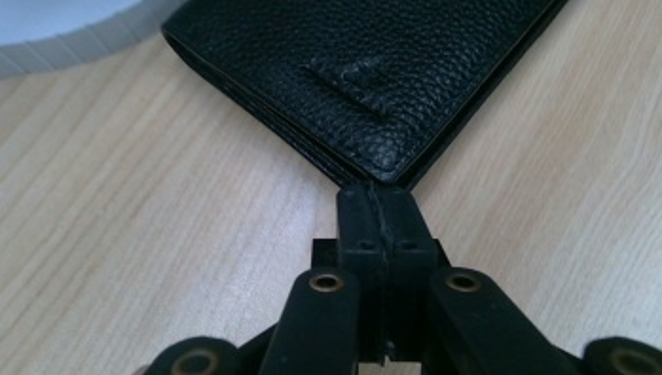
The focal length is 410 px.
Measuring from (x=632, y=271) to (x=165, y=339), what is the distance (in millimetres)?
141

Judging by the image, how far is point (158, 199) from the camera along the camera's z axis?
5.15 inches

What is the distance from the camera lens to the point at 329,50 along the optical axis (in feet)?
0.42

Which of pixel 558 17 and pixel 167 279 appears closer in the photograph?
pixel 167 279

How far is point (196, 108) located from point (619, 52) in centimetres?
14.9

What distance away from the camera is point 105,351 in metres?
0.12

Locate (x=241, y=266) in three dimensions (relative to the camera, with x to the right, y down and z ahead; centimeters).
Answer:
(-2.7, 2.4, 12.5)

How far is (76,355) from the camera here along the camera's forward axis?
0.12 m

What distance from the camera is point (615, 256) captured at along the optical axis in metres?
0.12

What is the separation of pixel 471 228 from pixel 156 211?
0.10 metres

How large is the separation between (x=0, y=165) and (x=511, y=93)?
17.2 centimetres

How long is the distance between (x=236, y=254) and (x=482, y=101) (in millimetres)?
93

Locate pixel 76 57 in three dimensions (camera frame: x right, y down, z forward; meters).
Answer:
(-0.088, -0.045, 0.142)

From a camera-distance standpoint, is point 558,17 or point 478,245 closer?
point 478,245

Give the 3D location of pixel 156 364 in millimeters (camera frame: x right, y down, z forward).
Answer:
(-24, 25, 57)

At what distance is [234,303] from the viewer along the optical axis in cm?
12.2

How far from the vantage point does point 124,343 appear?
0.12 m

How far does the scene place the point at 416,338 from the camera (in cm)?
8.2

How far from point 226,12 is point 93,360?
0.11 meters

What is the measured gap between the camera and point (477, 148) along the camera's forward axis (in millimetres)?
135
